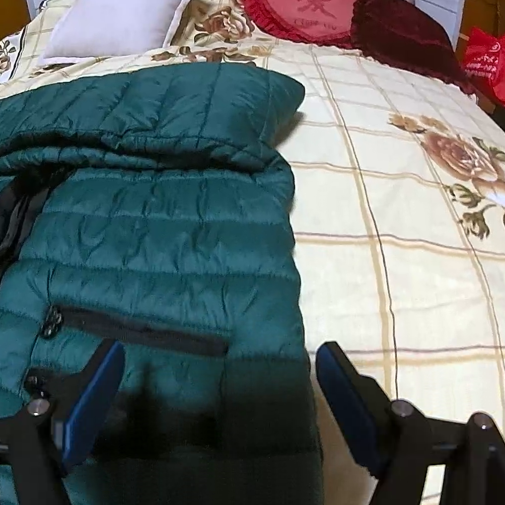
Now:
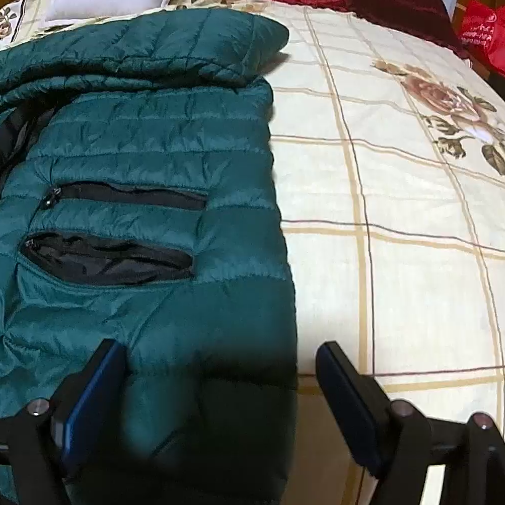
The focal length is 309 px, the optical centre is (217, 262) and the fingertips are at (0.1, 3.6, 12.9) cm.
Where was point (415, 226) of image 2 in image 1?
[441, 341]
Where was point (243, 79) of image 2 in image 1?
[261, 163]
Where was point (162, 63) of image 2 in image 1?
[169, 142]
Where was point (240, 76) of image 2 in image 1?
[258, 159]
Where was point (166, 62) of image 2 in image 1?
[174, 142]
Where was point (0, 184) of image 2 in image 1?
out of view
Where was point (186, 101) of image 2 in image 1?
[197, 193]
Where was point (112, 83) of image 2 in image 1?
[111, 160]
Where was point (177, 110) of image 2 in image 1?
[188, 207]
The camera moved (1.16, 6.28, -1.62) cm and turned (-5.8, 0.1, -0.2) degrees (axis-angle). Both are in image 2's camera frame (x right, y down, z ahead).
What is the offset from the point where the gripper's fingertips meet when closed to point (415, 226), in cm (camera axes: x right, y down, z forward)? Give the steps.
Same point in image 1: (441, 341)
Lens distortion: too large to triangulate
Estimated depth ≈ 18.5 cm
Right of the camera ≈ 14.1 cm
Down from the camera ≈ -2.6 cm
Offset = (right, down, depth) - fingertips = (14.1, -2.6, 18.5) - (0.1, 3.6, 12.9) = (14.0, -6.2, 5.6) cm
Between the fingers? no
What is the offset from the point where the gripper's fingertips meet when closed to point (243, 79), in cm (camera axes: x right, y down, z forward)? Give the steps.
Same point in image 1: (261, 163)
Lens distortion: too large to triangulate
Estimated depth ≈ 24.4 cm
Right of the camera ≈ 2.4 cm
Down from the camera ≈ -16.6 cm
Offset = (right, down, depth) - fingertips = (2.4, -16.6, 24.4) - (0.1, 3.6, 12.9) = (2.3, -20.2, 11.5) cm
Between the fingers? no
